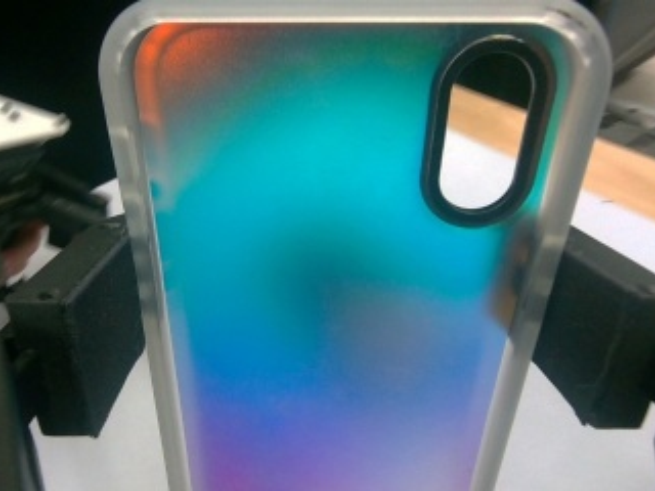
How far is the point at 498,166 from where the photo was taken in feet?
1.444

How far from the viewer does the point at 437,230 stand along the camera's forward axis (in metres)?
0.079

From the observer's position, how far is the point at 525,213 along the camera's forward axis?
0.078m

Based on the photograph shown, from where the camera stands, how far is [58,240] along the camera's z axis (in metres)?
0.307

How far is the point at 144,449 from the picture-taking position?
0.948 feet

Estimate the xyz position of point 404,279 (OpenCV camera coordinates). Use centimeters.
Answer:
(1.4, 0.6, 8.2)

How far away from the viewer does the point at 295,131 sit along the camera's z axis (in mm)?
71

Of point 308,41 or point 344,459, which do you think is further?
point 344,459

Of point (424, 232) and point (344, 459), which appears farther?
point (344, 459)

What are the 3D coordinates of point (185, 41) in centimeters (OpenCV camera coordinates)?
(-2.1, -3.0, 6.4)

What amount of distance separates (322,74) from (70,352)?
55 millimetres

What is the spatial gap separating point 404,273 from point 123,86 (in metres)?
0.056

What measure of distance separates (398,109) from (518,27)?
20 millimetres

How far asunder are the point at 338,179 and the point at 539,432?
0.836ft

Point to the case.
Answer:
(340,254)

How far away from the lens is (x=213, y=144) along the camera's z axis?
7.1 centimetres

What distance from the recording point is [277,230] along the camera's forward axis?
7.6cm
